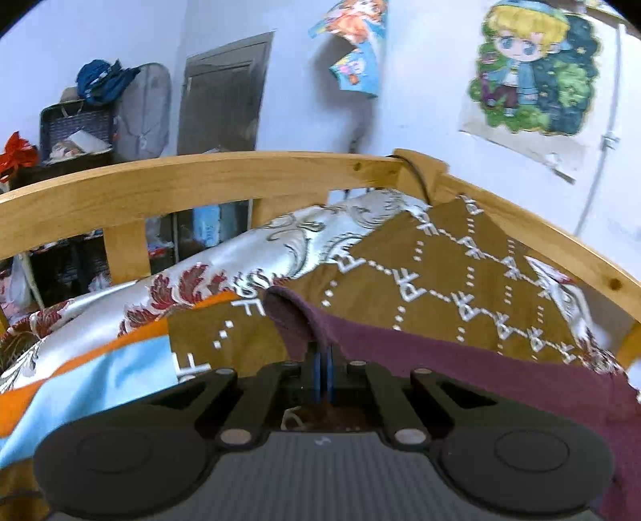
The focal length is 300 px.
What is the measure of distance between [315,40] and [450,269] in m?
0.800

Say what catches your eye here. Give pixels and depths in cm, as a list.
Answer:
- silver floral quilt (240, 261): 28.2 cm
- wooden bed rail (200, 184): 27.1 cm

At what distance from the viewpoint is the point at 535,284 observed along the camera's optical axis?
0.336 m

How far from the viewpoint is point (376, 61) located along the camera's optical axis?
48.8 cm

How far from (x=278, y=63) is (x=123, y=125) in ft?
3.238

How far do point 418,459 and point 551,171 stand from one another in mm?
577

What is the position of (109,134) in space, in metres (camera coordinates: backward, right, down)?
(-1.141, -1.144, -0.765)

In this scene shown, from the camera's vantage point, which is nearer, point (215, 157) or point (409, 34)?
point (215, 157)

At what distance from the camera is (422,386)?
3.28 inches

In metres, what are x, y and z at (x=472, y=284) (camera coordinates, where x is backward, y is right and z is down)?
(-0.305, 0.166, 0.007)

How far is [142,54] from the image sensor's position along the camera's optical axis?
40.14 inches

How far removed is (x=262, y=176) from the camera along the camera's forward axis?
326mm

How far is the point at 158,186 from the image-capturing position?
23.6 centimetres

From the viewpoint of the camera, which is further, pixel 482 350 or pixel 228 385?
pixel 482 350

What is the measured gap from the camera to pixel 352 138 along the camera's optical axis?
0.698m

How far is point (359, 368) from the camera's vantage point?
0.337 feet

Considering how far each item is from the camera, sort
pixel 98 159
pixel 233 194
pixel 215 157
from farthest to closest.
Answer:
pixel 98 159, pixel 233 194, pixel 215 157

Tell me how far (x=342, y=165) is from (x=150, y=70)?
151.0cm
